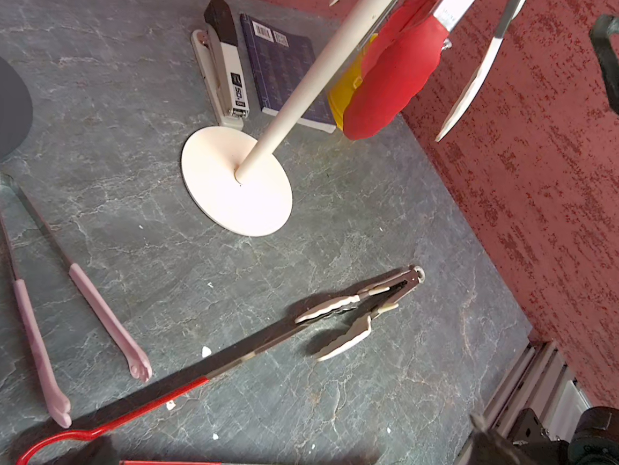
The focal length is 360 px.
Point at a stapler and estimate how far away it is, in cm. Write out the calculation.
Location: (215, 41)
Edges: (208, 4), (229, 126)
Size in the image = √((229 − 208)² + (126 − 4)²) = 124 px
Actual size ≈ 14.5 cm
Distance from the camera = focal length × actual size ÷ size in the image = 360 × 14.5 ÷ 124 = 42.1 cm
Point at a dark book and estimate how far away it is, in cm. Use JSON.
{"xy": [283, 55], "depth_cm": 58.3}
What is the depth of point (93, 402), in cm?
25.5
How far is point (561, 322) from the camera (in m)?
0.682
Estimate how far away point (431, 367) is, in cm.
47.3
